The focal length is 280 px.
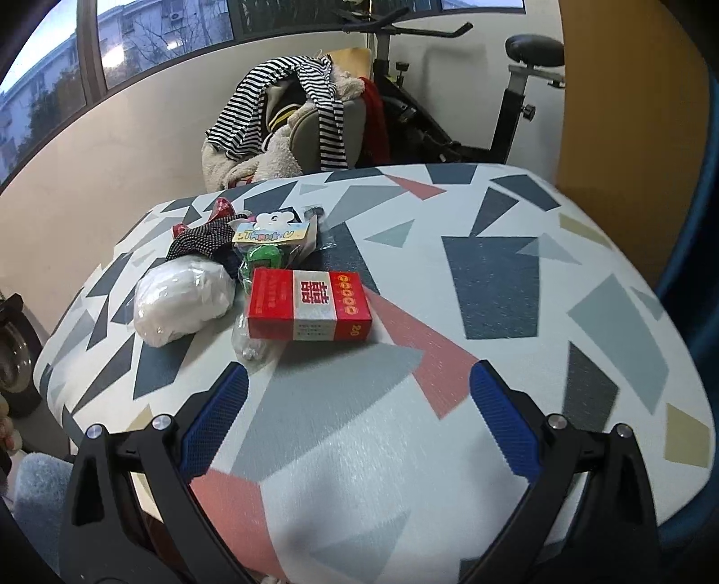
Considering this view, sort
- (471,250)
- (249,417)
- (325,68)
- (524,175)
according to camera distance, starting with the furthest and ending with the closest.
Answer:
(325,68)
(524,175)
(471,250)
(249,417)

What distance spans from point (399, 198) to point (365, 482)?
0.35 metres

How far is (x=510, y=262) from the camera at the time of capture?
25.0 centimetres

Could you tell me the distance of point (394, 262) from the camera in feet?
0.90

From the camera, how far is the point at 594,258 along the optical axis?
0.23 metres

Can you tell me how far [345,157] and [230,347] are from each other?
2.147 feet

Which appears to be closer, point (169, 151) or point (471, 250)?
point (471, 250)

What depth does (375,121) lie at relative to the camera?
0.79 metres

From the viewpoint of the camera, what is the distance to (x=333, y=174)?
1.665 feet

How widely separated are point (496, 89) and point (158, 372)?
1.29 meters

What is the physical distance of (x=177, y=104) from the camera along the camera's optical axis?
0.75m

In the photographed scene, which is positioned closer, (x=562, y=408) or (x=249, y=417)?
(x=562, y=408)

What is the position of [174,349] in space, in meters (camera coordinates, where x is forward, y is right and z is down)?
(0.229, -0.188, 0.062)

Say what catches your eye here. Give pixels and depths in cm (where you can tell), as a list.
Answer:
- crumpled clear wrapper [250, 344]
- red box [310, 310]: 18.9 cm
- white plastic bag [184, 301]: 20.6 cm

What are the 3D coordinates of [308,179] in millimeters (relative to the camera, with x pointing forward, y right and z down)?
(505, -100, -211)

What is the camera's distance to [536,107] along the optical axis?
2.340ft

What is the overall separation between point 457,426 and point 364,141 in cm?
88.2

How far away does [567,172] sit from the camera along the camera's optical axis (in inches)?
14.95
